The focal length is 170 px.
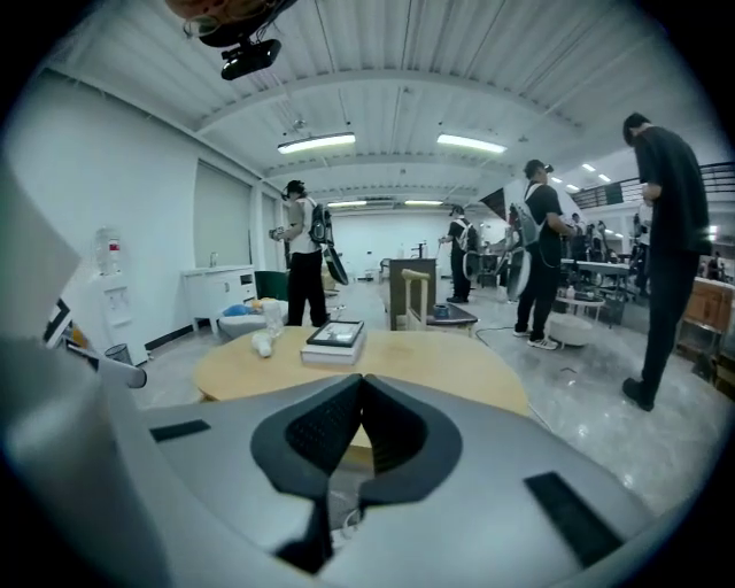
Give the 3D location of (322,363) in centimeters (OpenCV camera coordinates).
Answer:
(-12.8, 21.9, 48.1)

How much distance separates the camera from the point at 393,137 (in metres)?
2.33

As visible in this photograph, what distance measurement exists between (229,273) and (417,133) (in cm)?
353.8

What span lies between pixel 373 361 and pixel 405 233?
4.77 metres

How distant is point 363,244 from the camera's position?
15.958ft

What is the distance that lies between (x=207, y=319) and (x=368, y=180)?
178.97 inches

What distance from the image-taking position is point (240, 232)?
2952mm

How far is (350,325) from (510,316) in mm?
2295

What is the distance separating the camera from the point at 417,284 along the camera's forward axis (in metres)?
1.60

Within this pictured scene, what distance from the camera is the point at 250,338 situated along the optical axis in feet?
2.11

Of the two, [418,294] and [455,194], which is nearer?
[418,294]

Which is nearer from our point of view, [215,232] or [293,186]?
[293,186]

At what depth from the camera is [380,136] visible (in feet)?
7.59

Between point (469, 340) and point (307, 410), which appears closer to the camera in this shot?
point (307, 410)

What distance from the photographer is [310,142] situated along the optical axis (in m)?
2.01

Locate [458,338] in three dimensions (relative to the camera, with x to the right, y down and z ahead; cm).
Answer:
(34.9, 18.4, 59.5)

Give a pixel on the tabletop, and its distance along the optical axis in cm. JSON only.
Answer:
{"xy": [436, 368], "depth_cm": 43.3}

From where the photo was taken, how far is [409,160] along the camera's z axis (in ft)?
9.38
